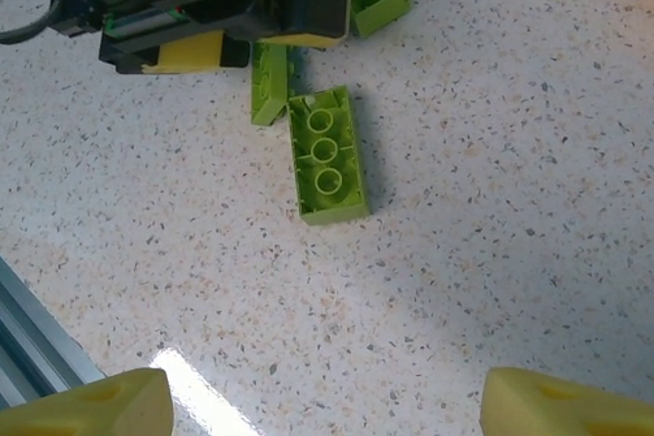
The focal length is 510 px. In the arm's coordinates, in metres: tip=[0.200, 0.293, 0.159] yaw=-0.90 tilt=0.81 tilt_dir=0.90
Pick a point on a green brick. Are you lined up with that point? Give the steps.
Green brick: pixel (323, 130)
Spot straight below the gripper: (403, 383)
Offset right in the image ≈ -0.030 m
Offset up in the image ≈ 0.117 m
Image right, in the arm's axes = (cos(yaw), sin(yaw)) = (cos(-0.90), sin(-0.90)) = (0.622, -0.783)
Image up, in the arm's axes = (-sin(yaw), cos(yaw)) = (0.783, 0.622)
Move = offset right · image right + offset up · image up = -0.030 · (0.622, -0.783) + 0.117 · (0.783, 0.622) = (0.073, 0.096) m
New position = tip + move = (0.200, 0.293) + (0.073, 0.096) = (0.273, 0.389) m
Distance to move = √(0.073² + 0.096²) = 0.121 m
Lined up (within 0.02 m)? 0.121 ≥ 0.02, so no
